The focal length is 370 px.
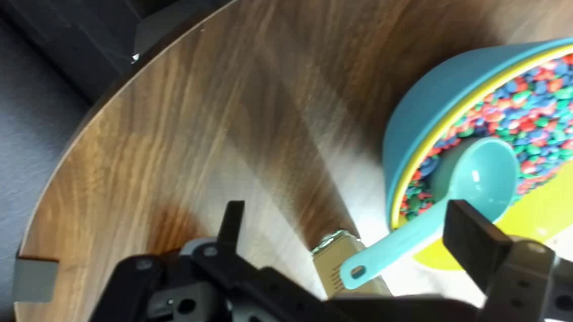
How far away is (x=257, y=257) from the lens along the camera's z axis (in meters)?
0.336

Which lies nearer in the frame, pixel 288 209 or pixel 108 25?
pixel 288 209

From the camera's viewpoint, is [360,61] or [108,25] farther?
[108,25]

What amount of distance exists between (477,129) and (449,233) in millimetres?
119

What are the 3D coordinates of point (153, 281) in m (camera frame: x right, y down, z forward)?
(-0.036, 0.032, 0.099)

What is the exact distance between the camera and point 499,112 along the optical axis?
0.739ft

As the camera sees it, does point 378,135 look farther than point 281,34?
Yes

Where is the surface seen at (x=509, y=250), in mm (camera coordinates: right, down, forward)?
(71, 29, 119)

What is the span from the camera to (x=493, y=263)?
4.96 inches

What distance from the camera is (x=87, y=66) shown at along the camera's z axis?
1.201 metres

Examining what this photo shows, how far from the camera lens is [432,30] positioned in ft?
0.782

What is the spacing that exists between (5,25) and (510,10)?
109.9 cm

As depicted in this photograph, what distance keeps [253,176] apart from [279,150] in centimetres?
2.9

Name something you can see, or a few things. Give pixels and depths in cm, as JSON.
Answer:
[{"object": "bowl", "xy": [419, 112], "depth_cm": 21.6}, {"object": "turquoise scoop", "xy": [397, 246], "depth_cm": 22.6}]

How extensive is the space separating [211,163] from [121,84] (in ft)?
0.255

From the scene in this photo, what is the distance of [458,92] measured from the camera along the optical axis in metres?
0.191

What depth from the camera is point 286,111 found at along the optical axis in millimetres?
247

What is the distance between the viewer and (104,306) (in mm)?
89
